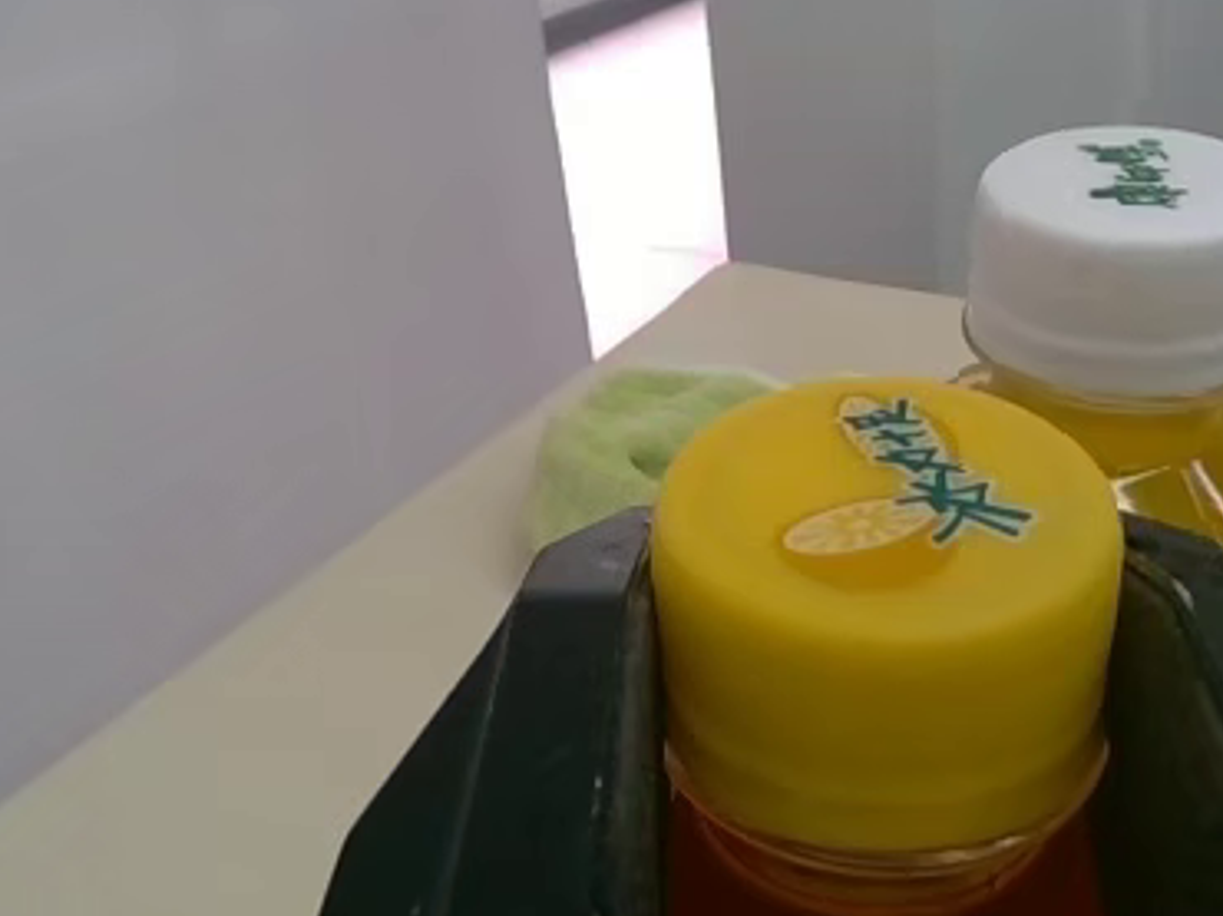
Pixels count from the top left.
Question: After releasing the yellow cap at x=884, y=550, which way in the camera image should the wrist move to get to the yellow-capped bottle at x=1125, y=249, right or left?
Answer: right

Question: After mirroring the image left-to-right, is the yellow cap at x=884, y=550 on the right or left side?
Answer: left

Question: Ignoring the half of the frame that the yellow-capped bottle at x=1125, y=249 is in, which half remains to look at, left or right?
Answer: left

